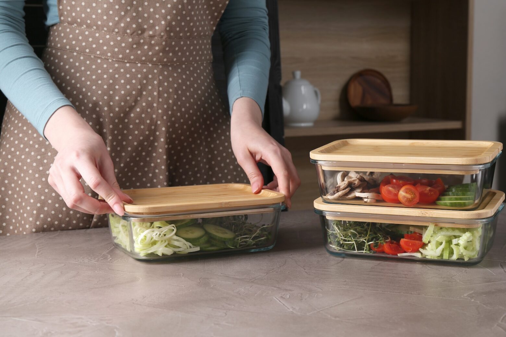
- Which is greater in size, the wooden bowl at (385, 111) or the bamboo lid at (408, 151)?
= bamboo lid
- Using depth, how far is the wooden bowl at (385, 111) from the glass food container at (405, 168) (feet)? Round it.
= 4
